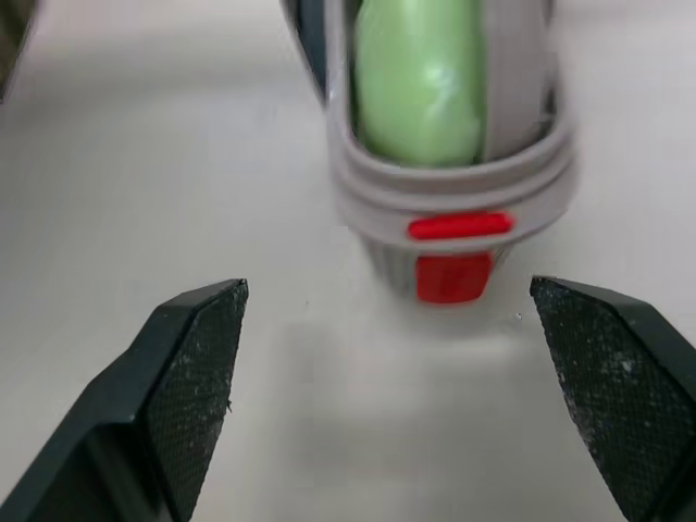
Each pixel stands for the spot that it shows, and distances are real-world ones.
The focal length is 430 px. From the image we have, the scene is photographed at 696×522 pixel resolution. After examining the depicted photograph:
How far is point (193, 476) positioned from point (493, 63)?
91 millimetres

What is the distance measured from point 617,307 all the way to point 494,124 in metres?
0.042

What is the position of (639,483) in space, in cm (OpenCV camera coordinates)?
(4.5, 3.4, 6.6)

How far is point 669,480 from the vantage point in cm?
6.0

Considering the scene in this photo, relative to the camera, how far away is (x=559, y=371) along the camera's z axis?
91 mm

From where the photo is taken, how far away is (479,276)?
0.117 metres

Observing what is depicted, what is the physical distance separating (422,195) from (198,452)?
0.065 m

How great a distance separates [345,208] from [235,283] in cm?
3.0

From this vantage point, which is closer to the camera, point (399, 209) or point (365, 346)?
point (399, 209)

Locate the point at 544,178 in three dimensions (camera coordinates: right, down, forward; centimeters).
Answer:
(4.2, -1.8, 9.0)

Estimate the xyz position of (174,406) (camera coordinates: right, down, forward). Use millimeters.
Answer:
(-26, 22, 63)

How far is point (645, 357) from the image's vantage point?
6.4 cm

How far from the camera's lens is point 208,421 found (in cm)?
7.6

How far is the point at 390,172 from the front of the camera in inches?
3.49

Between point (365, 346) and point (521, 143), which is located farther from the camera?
point (365, 346)

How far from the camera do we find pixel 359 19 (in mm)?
99

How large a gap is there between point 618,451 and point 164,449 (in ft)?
0.238

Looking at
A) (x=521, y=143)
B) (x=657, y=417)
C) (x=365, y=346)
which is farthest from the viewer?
(x=365, y=346)

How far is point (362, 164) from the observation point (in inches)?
3.60

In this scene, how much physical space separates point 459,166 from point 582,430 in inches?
2.27

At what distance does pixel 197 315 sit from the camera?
0.073 meters

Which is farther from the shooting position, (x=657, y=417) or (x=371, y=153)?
(x=371, y=153)

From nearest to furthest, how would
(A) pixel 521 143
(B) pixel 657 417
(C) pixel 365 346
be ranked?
(B) pixel 657 417, (A) pixel 521 143, (C) pixel 365 346
